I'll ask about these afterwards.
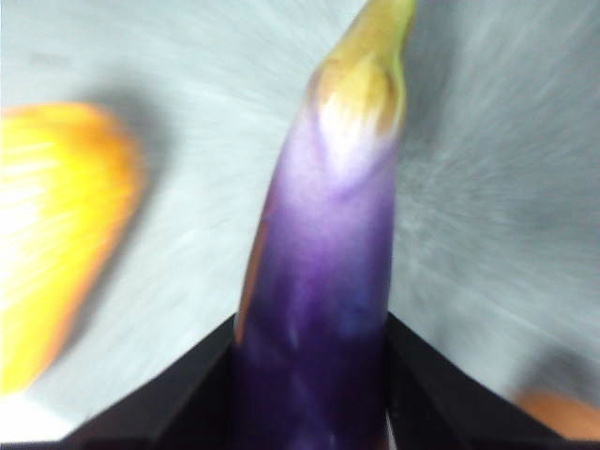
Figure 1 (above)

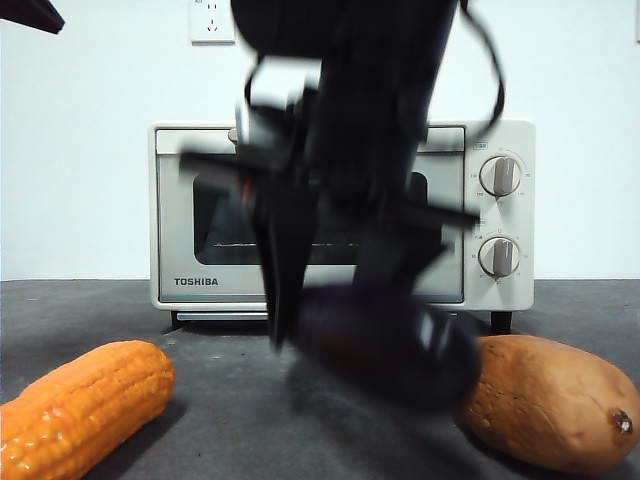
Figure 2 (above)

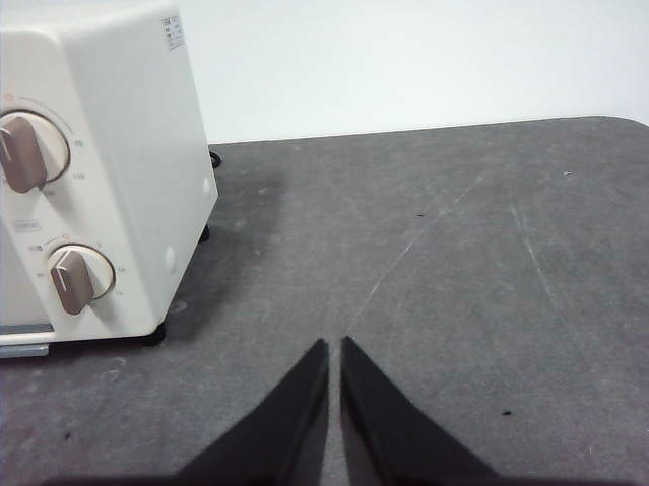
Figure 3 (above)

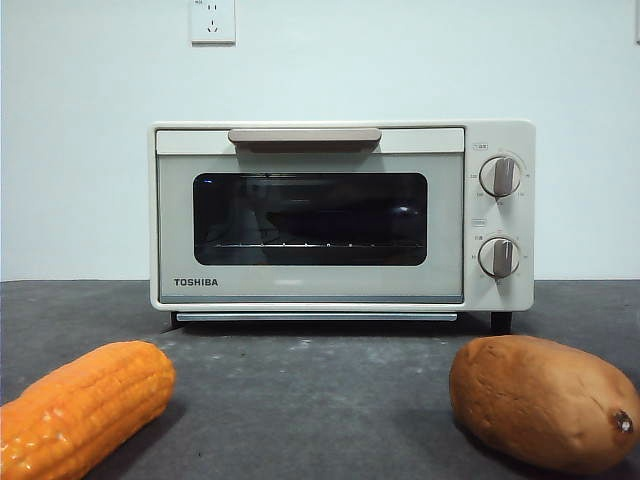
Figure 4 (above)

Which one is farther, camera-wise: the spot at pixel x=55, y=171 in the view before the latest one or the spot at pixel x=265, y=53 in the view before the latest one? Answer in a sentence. Comparing the spot at pixel x=265, y=53 in the view before the latest one and the spot at pixel x=55, y=171 in the view before the latest one, the more distant object is the spot at pixel x=265, y=53 in the view before the latest one.
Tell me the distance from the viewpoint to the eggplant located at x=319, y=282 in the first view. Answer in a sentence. The eggplant located at x=319, y=282 in the first view has a depth from the camera of 3.1 inches.
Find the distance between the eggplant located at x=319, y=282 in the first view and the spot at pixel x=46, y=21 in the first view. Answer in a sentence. The distance of the eggplant located at x=319, y=282 in the first view from the spot at pixel x=46, y=21 in the first view is about 5.6 inches.
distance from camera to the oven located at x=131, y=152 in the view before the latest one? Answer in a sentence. The range from the camera to the oven located at x=131, y=152 in the view before the latest one is 10.3 inches.
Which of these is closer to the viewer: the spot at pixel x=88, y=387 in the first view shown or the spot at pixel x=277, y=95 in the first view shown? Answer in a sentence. Of the spot at pixel x=88, y=387 in the first view shown and the spot at pixel x=277, y=95 in the first view shown, the camera is closer to the spot at pixel x=277, y=95 in the first view shown.
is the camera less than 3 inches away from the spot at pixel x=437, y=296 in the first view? No
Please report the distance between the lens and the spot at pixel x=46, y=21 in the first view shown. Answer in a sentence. The camera is separated from the spot at pixel x=46, y=21 in the first view shown by 5.8 inches.
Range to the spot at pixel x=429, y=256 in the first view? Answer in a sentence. Judging by eye, the spot at pixel x=429, y=256 in the first view is 5.7 inches from the camera.
